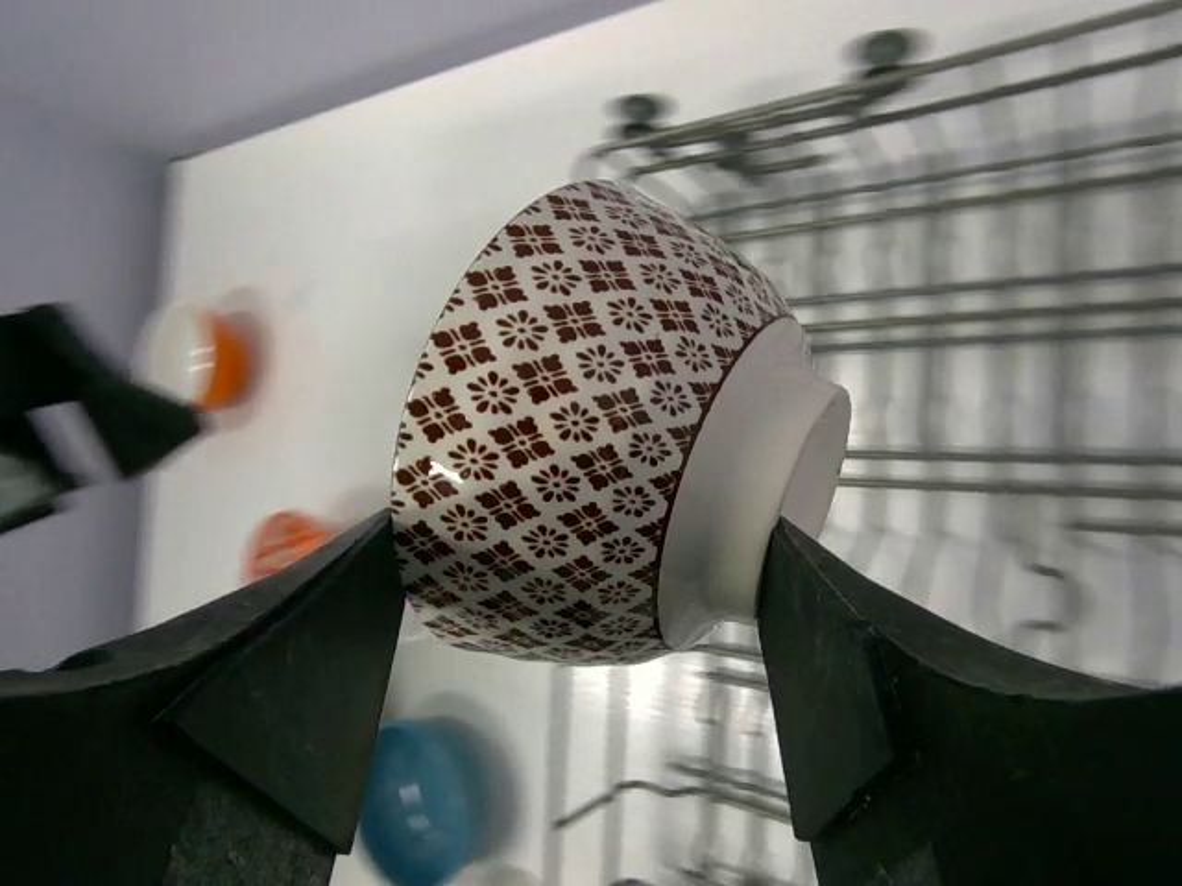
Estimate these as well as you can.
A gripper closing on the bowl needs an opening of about 0.071 m.
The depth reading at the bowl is 0.118 m.
